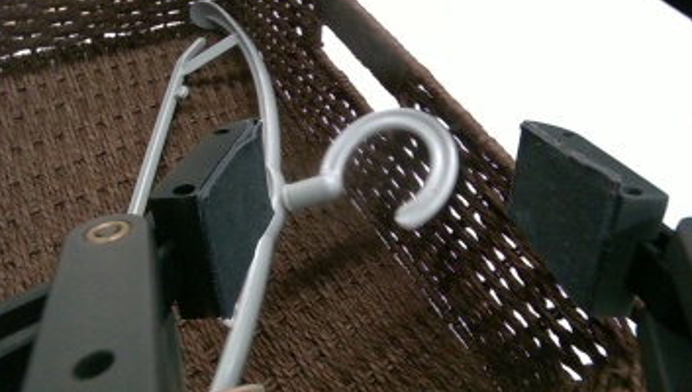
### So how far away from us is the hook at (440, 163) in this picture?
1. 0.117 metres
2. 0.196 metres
2.

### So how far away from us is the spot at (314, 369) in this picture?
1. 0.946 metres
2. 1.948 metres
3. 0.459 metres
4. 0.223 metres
4.

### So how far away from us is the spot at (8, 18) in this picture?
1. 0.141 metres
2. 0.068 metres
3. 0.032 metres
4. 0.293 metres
4.

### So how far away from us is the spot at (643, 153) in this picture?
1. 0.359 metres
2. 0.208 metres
1.

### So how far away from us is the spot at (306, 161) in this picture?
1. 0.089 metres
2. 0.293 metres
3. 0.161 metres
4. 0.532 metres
2.

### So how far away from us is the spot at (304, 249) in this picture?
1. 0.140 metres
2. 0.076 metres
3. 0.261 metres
3.

